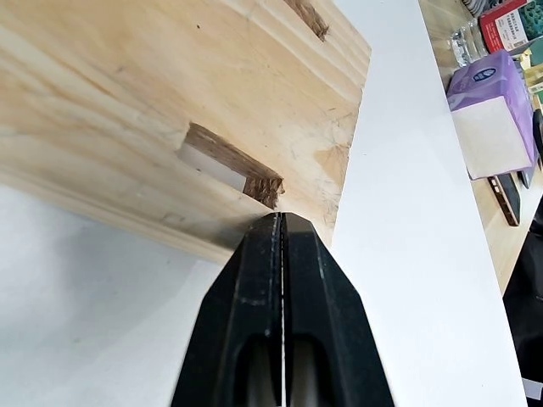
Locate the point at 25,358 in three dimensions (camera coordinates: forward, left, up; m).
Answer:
(0.068, 0.068, -0.040)

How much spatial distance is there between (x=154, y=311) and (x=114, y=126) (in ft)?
0.198

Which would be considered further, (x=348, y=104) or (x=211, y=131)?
(x=348, y=104)

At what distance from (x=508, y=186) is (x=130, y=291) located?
49.2cm

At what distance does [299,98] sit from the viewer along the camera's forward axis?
0.121 meters

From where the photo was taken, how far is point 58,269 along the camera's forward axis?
2.90 inches

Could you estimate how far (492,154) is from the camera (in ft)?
0.927

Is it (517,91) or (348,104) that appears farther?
(517,91)

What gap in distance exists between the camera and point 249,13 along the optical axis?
0.365ft

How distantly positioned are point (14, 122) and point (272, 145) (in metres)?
0.079

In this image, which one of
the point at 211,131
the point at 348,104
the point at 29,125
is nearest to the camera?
the point at 29,125

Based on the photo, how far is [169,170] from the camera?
0.273 feet

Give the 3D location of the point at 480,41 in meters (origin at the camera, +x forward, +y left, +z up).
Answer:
(0.350, -0.279, 0.232)

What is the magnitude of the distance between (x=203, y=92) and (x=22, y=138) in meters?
0.054

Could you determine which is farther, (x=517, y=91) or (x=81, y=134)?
(x=517, y=91)

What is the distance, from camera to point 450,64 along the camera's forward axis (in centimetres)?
31.5

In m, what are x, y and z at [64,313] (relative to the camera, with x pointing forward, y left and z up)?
(0.076, 0.063, -0.031)

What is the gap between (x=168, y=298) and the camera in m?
0.088

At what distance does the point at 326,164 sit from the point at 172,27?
82 mm

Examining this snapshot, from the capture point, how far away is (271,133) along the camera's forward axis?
0.359 feet

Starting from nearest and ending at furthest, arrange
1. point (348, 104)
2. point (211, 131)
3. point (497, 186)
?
point (211, 131) → point (348, 104) → point (497, 186)

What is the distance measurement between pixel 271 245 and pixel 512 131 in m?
0.312

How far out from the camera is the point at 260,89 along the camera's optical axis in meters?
0.109
